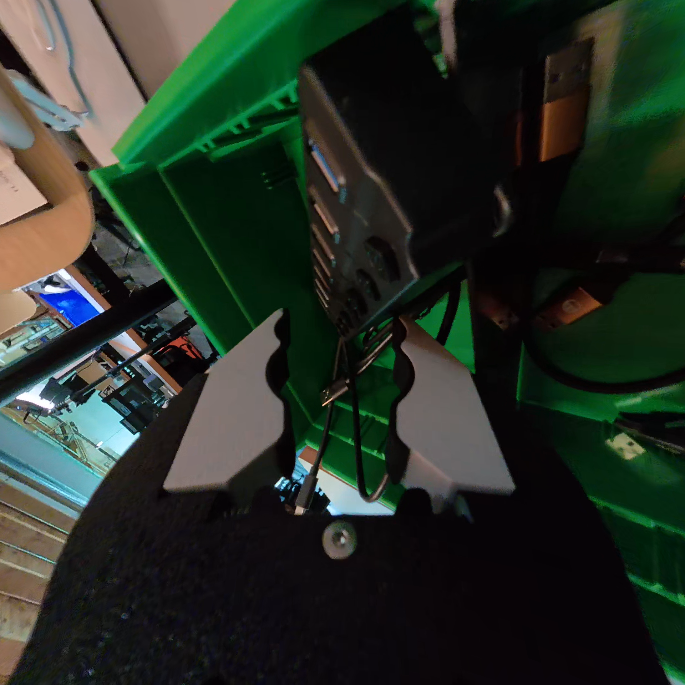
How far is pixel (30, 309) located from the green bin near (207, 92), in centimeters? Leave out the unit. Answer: 157.7
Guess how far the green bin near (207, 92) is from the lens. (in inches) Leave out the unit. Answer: 2.5
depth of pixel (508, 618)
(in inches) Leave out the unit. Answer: 1.6
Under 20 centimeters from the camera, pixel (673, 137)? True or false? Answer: True.
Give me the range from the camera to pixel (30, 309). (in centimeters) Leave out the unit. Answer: 111.2
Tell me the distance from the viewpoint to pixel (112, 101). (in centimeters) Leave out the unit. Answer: 24.6
